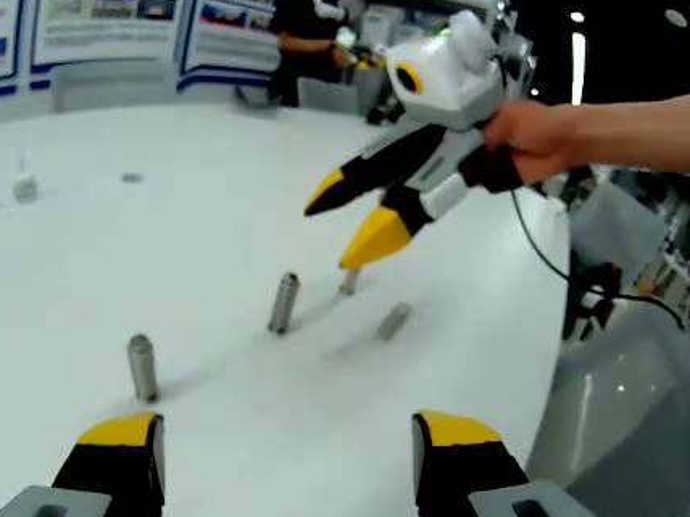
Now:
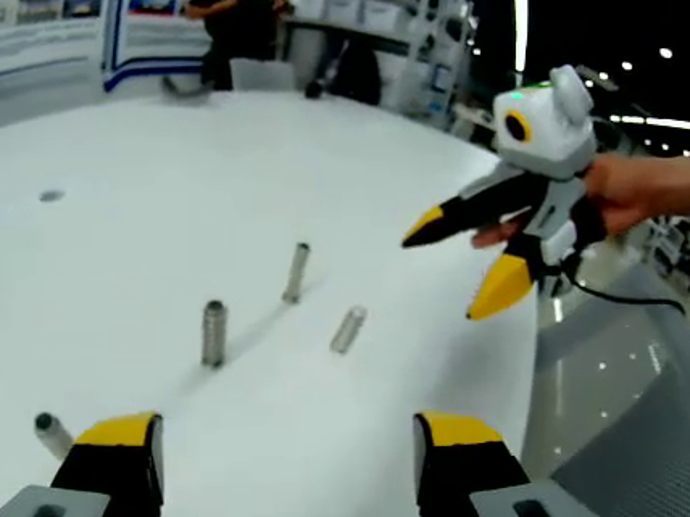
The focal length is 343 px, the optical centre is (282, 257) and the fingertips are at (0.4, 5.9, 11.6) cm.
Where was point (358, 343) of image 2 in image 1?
[401, 333]
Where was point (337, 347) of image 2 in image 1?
[383, 332]
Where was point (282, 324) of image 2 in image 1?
[338, 309]
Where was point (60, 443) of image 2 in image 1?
[147, 371]
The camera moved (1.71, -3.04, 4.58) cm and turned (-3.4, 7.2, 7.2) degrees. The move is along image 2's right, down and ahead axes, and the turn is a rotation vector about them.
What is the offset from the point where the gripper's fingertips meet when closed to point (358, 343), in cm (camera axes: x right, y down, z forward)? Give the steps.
Match in image 1: (401, 333)
Lens distortion: small
With the camera's turn undone = (401, 333) rotated by (3.4, -7.2, -7.2) degrees = (361, 298)
Parallax in y = 298 - 343 = -45 px
Pixels from centre = 298 - 257 = 41 px
Depth = (focal length * move down - pixels from centre * move ahead) / parallax = (343 * (-3.04) - 41 * 4.58) / (-45) = (-1042.72 - 187.78) / (-45) = -1230.5 / (-45) = 27.3 cm
Right of the camera ~ 6.2 cm
Down from the camera ~ 7.2 cm
Offset = (right, down, depth) - fingertips = (6.2, 7.2, 27.3) - (0.4, 5.9, 11.6) = (5.8, 1.3, 15.7) cm
Between the fingers? no
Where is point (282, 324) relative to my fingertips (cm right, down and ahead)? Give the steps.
Match in image 1: (338, 309)
Lens distortion: small
With the camera's turn undone = (338, 309) rotated by (3.4, -7.2, -7.2) degrees = (299, 283)
Parallax in y = 283 - 324 = -41 px
Pixels from centre = 283 - 257 = 26 px
Depth = (focal length * move down - pixels from centre * move ahead) / parallax = (343 * (-3.04) - 26 * 4.58) / (-41) = (-1042.72 - 119.08) / (-41) = -1161.8 / (-41) = 28.3 cm
Right of the camera = (x - centre x) * depth / focal length = (282 - 282) * 28.3 / 343 = 0.0 cm
Down from the camera = (y - centre y) * depth / focal length = (324 - 257) * 28.3 / 343 = 5.5 cm
Offset = (right, down, depth) - fingertips = (0.0, 5.5, 28.3) - (0.4, 5.9, 11.6) = (-0.4, -0.4, 16.7) cm
Between the fingers? no
